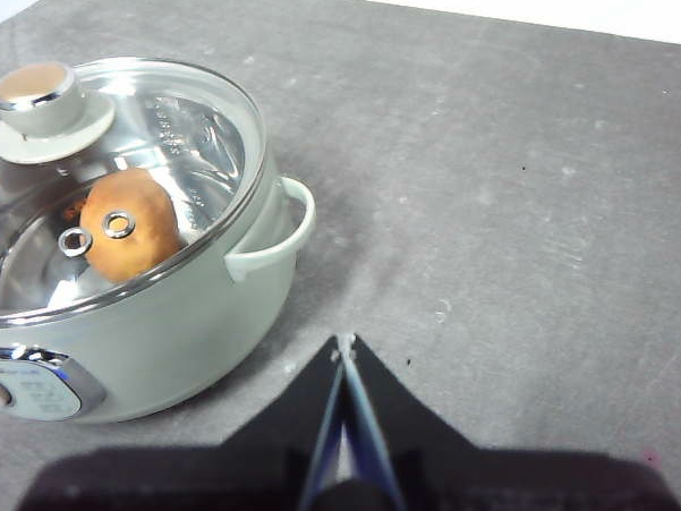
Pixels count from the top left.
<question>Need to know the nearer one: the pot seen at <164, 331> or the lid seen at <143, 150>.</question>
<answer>The pot is nearer the lens.</answer>
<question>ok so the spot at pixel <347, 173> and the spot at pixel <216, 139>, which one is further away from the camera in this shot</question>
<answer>That's the spot at pixel <347, 173>.</answer>
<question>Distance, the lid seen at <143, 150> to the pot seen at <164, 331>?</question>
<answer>Best guess: 0.189 metres.</answer>
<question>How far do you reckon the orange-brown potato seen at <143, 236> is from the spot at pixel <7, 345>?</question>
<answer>Just about 0.103 metres.</answer>
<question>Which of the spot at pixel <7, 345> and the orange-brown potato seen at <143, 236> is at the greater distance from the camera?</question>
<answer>I'd go with the orange-brown potato seen at <143, 236>.</answer>
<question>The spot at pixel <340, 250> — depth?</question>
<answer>Roughly 0.442 metres.</answer>
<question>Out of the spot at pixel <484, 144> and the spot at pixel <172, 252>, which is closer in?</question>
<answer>That would be the spot at pixel <172, 252>.</answer>
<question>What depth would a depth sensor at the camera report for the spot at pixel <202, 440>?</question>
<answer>The spot at pixel <202, 440> sits about 0.345 metres away.</answer>
